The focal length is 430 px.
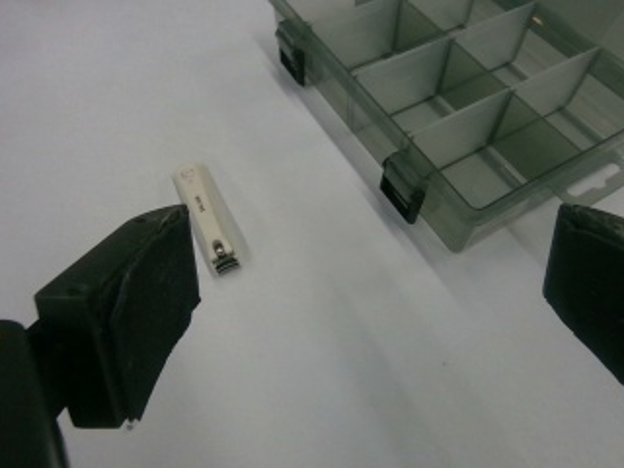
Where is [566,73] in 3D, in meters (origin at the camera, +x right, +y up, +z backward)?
(0.137, 0.086, -0.217)

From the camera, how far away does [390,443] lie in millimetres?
162

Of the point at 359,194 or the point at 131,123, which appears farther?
the point at 131,123

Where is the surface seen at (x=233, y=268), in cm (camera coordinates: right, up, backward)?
(-3.7, -1.6, -20.6)

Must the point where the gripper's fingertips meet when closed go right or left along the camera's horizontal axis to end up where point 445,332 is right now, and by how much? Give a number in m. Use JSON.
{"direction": "right", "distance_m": 0.042}

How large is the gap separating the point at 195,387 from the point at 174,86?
18.8 cm

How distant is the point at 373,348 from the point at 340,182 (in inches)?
3.57

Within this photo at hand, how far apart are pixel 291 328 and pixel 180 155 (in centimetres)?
12.2

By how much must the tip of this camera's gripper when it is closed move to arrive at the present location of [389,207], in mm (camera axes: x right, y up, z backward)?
(24, 20, -107)

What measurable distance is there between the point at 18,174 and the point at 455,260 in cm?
24.0

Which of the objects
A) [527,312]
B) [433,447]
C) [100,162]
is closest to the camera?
[433,447]

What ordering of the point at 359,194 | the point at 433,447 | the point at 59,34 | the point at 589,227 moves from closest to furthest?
the point at 589,227, the point at 433,447, the point at 359,194, the point at 59,34

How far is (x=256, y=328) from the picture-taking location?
0.623 ft

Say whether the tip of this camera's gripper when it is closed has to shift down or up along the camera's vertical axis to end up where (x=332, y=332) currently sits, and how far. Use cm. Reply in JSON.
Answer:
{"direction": "down", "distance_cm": 3.7}

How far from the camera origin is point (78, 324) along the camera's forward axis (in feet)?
0.215

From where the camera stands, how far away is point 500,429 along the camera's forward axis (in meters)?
0.161

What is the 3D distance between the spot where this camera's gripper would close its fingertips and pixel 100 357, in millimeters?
67

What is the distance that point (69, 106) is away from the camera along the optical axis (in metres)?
0.271

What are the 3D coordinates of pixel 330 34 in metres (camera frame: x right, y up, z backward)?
(0.011, 0.116, -0.245)

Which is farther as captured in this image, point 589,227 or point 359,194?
point 359,194

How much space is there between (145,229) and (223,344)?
114 millimetres

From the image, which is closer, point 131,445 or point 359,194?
point 131,445

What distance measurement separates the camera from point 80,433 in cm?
17.3

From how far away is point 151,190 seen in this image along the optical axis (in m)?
0.234

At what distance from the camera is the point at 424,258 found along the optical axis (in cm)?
20.2

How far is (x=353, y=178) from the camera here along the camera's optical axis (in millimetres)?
229

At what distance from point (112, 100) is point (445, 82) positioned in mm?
205
